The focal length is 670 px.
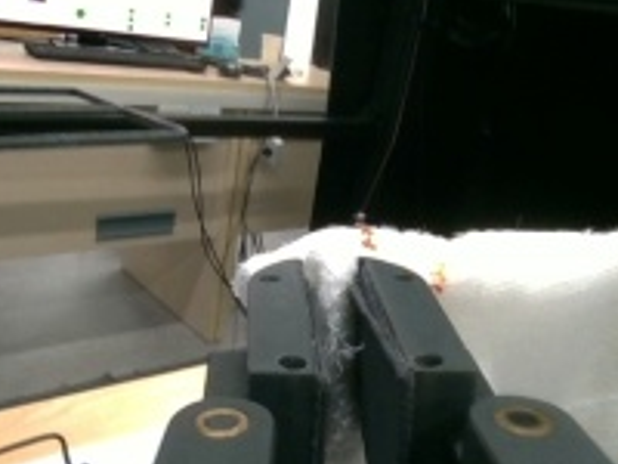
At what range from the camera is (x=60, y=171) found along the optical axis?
1459 millimetres

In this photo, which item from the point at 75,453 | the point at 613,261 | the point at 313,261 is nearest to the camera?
the point at 313,261

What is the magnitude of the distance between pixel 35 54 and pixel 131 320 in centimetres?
80.3

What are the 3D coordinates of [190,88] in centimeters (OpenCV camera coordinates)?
(-28.4, -33.8, 159.6)

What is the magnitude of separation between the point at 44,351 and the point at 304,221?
0.793 meters

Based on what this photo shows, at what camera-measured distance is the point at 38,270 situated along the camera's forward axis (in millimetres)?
2160

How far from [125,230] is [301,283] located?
1581 mm

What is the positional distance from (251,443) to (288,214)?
5.960 feet

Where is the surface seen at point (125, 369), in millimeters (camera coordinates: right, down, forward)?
(-480, 359, 1700)

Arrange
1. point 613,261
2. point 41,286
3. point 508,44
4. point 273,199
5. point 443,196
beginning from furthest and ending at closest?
1. point 41,286
2. point 273,199
3. point 443,196
4. point 508,44
5. point 613,261

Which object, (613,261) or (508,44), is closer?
(613,261)

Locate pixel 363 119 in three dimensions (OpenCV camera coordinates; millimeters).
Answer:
(118, -251, 1544)

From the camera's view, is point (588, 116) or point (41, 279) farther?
point (41, 279)

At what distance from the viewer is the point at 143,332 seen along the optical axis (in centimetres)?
190.2

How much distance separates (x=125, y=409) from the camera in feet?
1.805

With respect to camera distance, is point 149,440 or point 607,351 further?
point 149,440

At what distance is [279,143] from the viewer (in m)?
1.771

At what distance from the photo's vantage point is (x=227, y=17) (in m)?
2.123

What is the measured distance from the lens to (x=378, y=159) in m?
1.572

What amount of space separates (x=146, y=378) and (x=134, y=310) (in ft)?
4.854

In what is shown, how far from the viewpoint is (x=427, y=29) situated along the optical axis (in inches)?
59.56

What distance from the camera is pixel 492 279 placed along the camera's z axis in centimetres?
12.4

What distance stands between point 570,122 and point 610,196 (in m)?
0.176
